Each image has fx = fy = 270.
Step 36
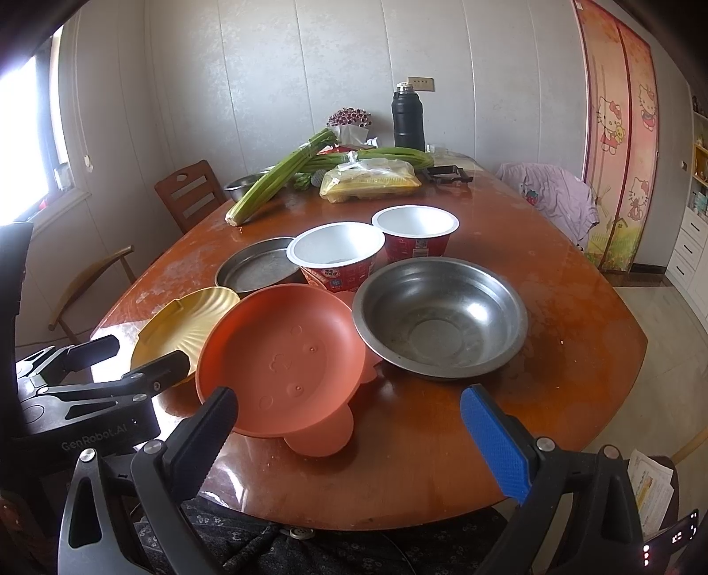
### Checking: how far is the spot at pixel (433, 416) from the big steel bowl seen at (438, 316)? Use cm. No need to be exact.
11

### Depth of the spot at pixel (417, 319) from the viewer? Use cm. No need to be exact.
26

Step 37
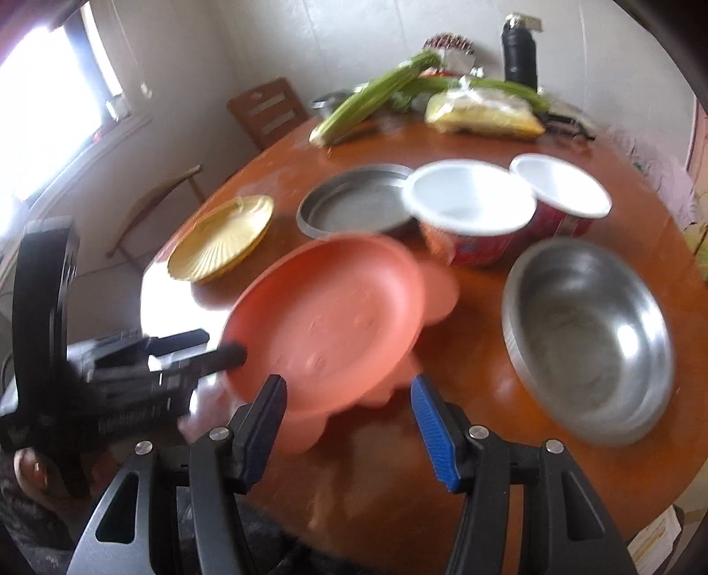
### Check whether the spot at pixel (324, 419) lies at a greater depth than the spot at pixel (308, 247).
nope

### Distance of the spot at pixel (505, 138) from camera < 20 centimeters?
nope

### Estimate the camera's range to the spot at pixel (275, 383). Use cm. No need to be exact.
11

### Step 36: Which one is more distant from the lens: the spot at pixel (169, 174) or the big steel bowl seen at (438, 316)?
spot at pixel (169, 174)

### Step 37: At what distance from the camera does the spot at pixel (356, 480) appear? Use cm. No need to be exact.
14

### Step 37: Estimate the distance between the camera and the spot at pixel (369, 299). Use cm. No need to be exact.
19

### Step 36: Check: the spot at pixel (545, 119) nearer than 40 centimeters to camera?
nope

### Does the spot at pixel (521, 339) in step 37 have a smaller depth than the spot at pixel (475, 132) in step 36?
yep

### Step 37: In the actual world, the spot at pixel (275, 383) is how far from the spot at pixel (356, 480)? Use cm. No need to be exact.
8

